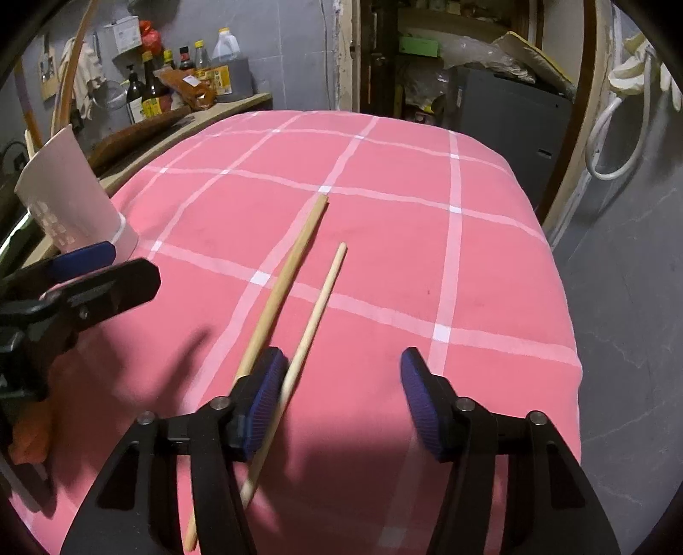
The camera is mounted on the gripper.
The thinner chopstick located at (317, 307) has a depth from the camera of 13.8 cm.
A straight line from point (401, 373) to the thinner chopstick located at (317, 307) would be 5.5 cm long.
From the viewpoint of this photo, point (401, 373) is 11.5 cm away.
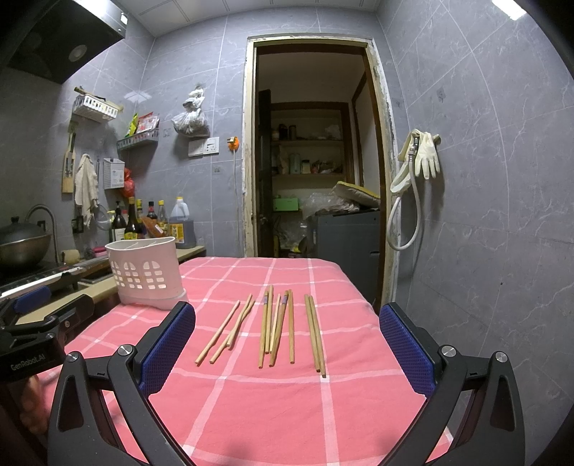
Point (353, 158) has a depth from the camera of 209.8 cm.
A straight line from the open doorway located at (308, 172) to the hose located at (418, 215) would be 156.0 cm long.
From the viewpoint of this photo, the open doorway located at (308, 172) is 225.6 cm away.
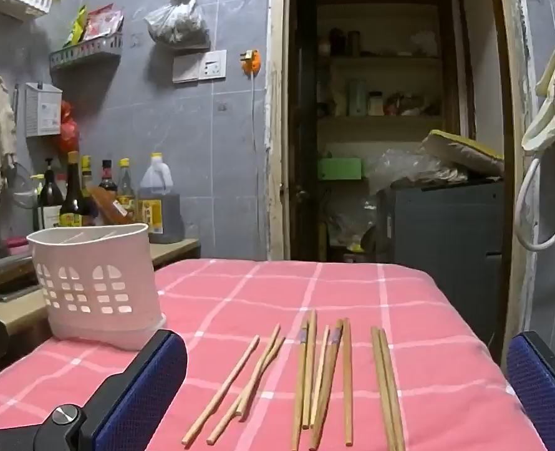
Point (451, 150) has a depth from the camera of 133.2 cm.
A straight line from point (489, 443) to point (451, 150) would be 132.6 cm long.
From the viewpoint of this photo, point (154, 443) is 23.4 cm away.
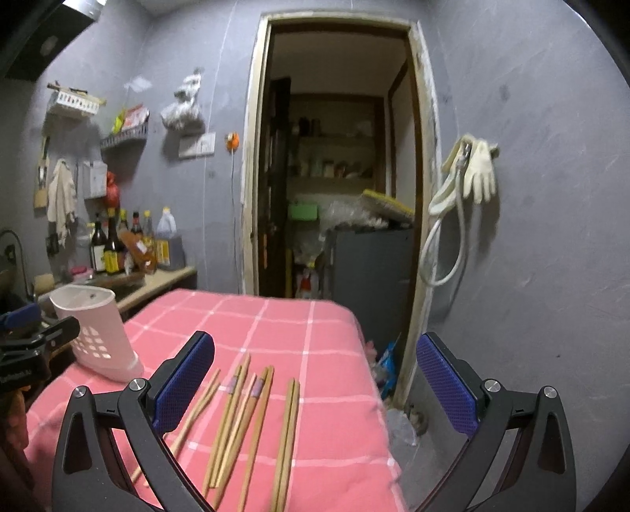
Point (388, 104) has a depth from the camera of 176.5 cm.
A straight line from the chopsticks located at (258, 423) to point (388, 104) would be 234.9 cm long.
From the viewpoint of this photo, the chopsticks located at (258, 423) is 22.7 cm away.
